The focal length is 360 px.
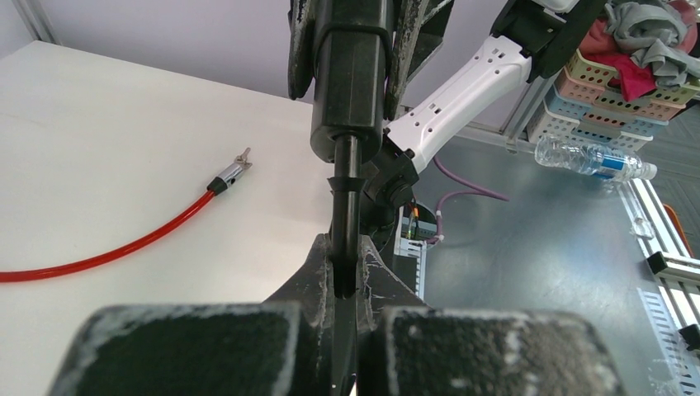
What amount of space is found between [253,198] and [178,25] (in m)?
0.429

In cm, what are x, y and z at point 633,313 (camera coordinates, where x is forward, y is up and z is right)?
(51.3, -16.8, 41.1)

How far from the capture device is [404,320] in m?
0.033

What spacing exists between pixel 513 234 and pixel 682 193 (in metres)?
2.177

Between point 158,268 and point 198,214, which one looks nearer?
point 158,268

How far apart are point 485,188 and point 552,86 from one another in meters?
0.240

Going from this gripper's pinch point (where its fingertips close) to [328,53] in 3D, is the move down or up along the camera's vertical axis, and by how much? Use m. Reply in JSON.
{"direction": "up", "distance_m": 0.062}

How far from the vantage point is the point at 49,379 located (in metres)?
0.363

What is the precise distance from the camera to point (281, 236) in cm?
51.3

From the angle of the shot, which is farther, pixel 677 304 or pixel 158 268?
pixel 677 304

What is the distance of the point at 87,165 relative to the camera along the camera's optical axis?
0.544 m

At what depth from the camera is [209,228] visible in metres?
0.503

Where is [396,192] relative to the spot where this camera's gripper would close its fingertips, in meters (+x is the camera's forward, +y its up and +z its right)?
(0.288, 0.025, 0.057)

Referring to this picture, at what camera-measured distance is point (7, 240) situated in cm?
45.0

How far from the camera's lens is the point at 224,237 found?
498 millimetres

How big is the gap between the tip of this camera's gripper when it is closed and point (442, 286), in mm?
385

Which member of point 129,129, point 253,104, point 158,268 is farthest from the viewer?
point 253,104

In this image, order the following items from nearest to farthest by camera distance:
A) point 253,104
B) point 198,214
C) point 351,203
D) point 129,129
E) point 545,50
point 351,203
point 545,50
point 198,214
point 129,129
point 253,104

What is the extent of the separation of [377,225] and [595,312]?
337mm

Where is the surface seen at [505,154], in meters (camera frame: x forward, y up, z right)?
(0.711, 0.089, 0.308)

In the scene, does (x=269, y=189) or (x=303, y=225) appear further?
(x=269, y=189)

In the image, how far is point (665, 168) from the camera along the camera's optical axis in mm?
2157

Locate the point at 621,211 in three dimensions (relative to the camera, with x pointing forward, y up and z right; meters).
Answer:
(0.650, -0.023, 0.497)

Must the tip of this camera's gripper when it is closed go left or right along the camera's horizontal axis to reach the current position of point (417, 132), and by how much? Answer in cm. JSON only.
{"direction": "right", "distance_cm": 8.2}

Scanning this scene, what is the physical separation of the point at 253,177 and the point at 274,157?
0.059 m

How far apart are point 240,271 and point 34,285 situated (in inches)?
9.35

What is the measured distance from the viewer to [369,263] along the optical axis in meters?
0.107
